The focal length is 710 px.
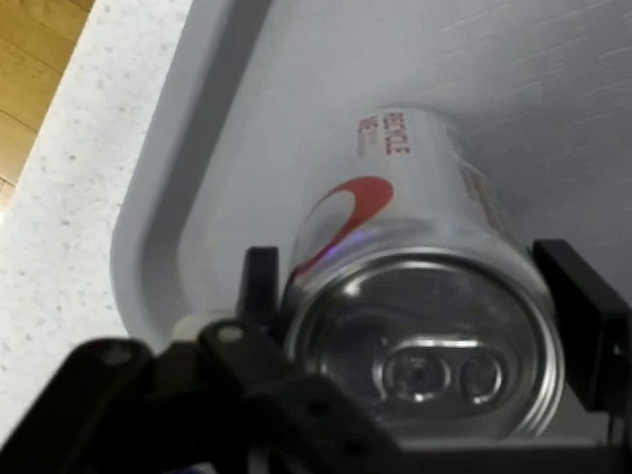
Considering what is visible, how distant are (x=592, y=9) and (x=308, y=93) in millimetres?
87

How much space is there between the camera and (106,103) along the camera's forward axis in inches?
9.59

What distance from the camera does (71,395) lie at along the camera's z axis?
0.104 m

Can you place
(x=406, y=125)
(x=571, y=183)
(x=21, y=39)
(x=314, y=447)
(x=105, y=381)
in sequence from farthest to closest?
(x=21, y=39) → (x=571, y=183) → (x=406, y=125) → (x=105, y=381) → (x=314, y=447)

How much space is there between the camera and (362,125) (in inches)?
8.30

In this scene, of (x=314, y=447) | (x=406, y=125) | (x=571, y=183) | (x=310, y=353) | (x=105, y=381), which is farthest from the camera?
(x=571, y=183)

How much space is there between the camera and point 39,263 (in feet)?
0.897

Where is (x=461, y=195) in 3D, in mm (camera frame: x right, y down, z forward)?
(32, -9, 159)

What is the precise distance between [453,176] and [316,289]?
4.8 centimetres

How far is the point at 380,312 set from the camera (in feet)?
0.480

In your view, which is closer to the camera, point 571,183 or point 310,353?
point 310,353

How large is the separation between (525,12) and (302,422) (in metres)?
0.164

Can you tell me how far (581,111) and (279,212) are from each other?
0.102 m

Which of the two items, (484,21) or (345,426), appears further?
(484,21)

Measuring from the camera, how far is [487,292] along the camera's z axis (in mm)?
143

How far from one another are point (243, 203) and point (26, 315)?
0.352 feet

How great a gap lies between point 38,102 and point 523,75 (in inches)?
44.31

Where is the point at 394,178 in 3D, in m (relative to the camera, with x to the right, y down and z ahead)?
(0.018, -0.014, 0.165)

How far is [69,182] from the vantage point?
0.845ft

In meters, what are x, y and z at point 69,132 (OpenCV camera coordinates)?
(-0.089, -0.038, 0.250)

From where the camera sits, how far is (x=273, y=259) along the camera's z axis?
163mm

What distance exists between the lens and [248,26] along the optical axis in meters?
0.219

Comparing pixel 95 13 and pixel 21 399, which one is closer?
pixel 95 13
